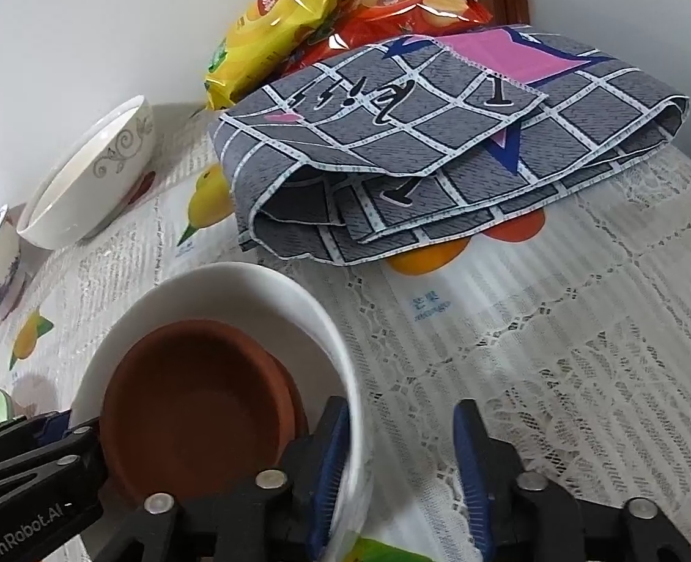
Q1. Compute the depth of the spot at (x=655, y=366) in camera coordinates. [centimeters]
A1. That's 10.9 centimeters.

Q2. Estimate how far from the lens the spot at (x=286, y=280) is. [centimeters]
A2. 11.9 centimeters.

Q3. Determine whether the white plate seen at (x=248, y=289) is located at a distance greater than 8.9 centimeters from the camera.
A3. Yes.

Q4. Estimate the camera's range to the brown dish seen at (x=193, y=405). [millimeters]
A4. It's 124 millimeters away.

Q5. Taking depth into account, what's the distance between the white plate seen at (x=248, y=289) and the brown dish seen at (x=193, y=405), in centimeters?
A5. It's about 4.7 centimeters.

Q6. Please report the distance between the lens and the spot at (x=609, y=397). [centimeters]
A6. Somewhere near 11.1 centimeters.

